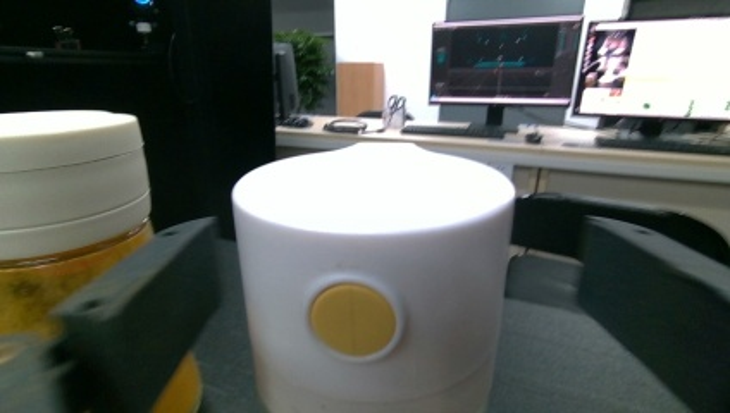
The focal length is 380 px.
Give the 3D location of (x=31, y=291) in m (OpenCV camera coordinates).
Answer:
(-0.121, 0.031, 0.135)

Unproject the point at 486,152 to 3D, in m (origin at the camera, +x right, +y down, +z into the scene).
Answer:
(0.451, -0.199, 1.384)

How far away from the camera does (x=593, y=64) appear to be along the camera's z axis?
4.668 feet

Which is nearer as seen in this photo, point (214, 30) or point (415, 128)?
point (214, 30)

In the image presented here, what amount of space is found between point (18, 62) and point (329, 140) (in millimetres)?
987

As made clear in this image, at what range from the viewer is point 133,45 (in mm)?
1324

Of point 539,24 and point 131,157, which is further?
point 539,24

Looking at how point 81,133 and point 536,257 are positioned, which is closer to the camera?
point 81,133

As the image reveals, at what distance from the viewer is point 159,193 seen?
56.26 inches

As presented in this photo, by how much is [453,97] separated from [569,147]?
563 mm

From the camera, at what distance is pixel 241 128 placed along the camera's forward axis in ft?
4.68

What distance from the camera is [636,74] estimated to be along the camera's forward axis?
1374mm

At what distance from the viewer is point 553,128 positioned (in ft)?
5.48

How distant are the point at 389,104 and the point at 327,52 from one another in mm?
2515

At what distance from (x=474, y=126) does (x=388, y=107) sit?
41.3 cm

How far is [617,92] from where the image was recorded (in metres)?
1.41

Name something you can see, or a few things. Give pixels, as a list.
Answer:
- white canister [374,284]

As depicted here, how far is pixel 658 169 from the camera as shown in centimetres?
121.8
